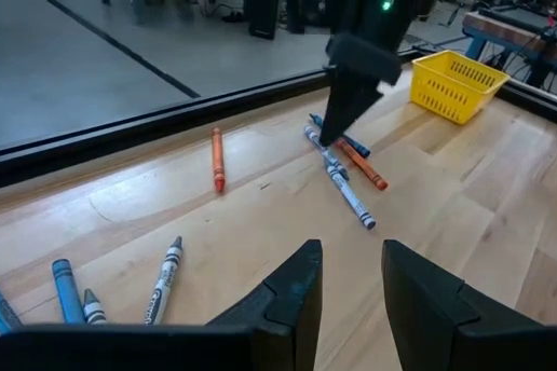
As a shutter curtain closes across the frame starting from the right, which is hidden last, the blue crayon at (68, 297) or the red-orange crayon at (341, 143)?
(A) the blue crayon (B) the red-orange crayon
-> A
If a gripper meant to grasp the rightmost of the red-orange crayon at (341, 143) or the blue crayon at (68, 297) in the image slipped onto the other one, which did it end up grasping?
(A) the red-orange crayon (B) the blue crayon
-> B
